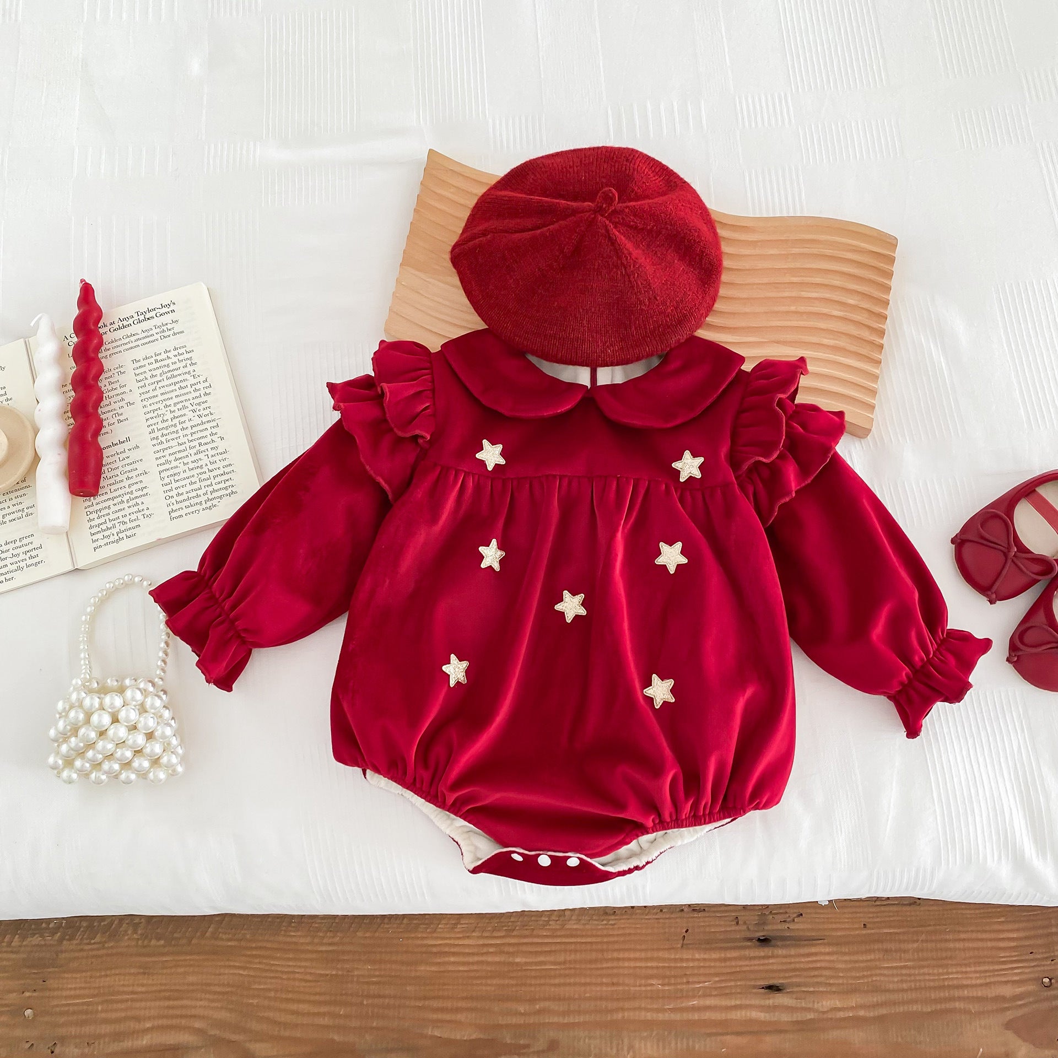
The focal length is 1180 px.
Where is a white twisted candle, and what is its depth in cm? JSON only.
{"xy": [50, 431], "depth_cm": 89.2}
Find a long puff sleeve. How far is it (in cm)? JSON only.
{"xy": [847, 562], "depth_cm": 81.9}
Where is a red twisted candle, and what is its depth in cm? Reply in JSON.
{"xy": [86, 396], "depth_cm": 89.7}
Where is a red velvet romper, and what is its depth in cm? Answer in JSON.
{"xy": [572, 597], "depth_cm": 81.7}
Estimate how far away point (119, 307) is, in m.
0.94
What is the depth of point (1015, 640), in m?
0.84
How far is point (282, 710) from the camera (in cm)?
85.7
